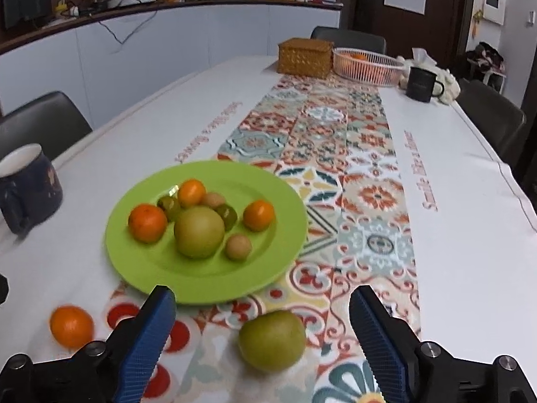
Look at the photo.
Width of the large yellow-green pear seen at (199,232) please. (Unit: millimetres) 48 mm
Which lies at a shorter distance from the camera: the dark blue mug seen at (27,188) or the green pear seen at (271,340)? the green pear
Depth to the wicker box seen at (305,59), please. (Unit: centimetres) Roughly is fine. 82 cm
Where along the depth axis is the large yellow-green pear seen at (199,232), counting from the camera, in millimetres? 265 mm
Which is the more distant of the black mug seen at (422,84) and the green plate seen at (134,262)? the black mug
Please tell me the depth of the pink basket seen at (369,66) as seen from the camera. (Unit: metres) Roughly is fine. 0.79 m
